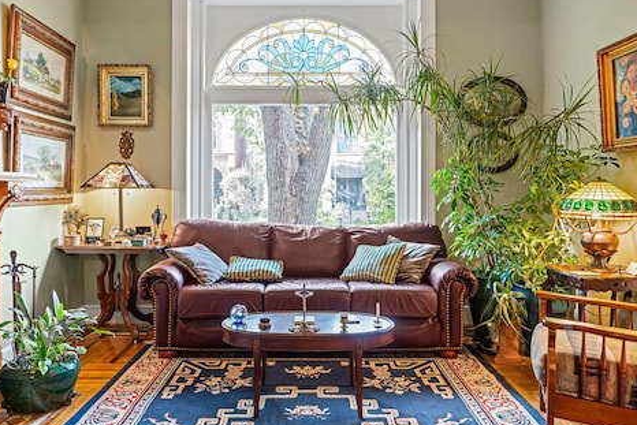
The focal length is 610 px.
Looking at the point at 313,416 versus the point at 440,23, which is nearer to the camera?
the point at 313,416

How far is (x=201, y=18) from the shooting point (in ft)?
17.3

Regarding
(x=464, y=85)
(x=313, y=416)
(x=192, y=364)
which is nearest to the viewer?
(x=313, y=416)

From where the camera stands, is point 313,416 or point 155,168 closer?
point 313,416

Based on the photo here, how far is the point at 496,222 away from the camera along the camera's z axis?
4.21m

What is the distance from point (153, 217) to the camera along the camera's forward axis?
499 centimetres

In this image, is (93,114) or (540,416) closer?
(540,416)

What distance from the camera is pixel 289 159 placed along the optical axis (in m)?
5.42

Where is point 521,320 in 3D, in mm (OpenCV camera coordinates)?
(1374, 729, 4173)

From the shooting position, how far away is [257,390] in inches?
124

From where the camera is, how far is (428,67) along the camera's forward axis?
4473 millimetres

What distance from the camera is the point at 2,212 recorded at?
10.8 feet

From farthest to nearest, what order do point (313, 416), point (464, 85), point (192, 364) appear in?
point (464, 85) → point (192, 364) → point (313, 416)

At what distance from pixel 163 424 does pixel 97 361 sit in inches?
51.2

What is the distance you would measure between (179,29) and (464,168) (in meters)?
2.62

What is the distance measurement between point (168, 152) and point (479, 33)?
9.19 feet

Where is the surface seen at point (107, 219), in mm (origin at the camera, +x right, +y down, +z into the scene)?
(-1761, 56, 5045)

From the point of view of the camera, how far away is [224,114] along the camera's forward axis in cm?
542

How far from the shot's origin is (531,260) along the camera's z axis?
13.2 ft

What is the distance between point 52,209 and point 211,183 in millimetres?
1362

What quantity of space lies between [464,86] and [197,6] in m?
2.39

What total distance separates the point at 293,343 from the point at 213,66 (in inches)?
121

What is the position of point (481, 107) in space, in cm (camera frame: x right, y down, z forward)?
(120, -78, 446)
